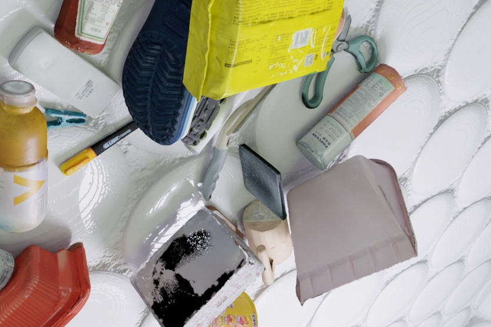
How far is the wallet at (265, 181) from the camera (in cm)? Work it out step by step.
Edges: (240, 145), (285, 219)
True size across the line of sight ≈ 14.6 cm
Apparent size = √((285 − 240)² + (219 − 145)²) = 87 px
Focal length ≈ 540 px
Depth = focal length × true size / apparent size = 540 × 14.6 / 87 = 90.6 cm
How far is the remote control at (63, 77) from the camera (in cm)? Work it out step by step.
Edges: (18, 42), (106, 106)
True size across the line of sight ≈ 13.1 cm
Apparent size = √((106 − 18)² + (106 − 42)²) = 109 px
Depth = focal length × true size / apparent size = 540 × 13.1 / 109 = 64.9 cm
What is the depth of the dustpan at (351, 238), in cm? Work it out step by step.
Edges: (292, 243), (403, 196)
True size across the line of sight ≈ 21.6 cm
Apparent size = √((403 − 292)² + (243 − 196)²) = 121 px
Depth = focal length × true size / apparent size = 540 × 21.6 / 121 = 96.4 cm
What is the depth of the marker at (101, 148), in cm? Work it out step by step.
Edges: (61, 173), (136, 123)
True size across the line of sight ≈ 12.1 cm
Apparent size = √((136 − 61)² + (173 − 123)²) = 90 px
Depth = focal length × true size / apparent size = 540 × 12.1 / 90 = 72.6 cm
